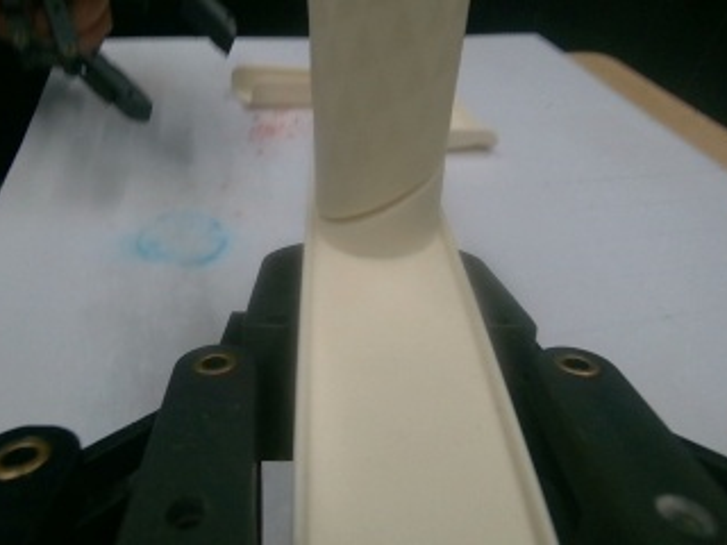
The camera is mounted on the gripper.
1. From the camera, how far is the point at (x=716, y=323)?
Around 10.4 inches.
2. The point at (x=53, y=262) — depth?
Around 9.5 inches.
3. which of the point at (x=460, y=203) and the point at (x=691, y=178) does the camera see from farther away
Farther: the point at (x=691, y=178)
4. How long would a straight line from the point at (x=691, y=178) to the point at (x=516, y=39) be?
Roughly 10.6 inches in a straight line.
5. What is the distance between the point at (x=460, y=203) and the point at (x=716, y=323), measured point to point?
It comes to 5.8 inches.
6. Distance of the point at (x=516, y=39) from the lens?
Around 21.8 inches.
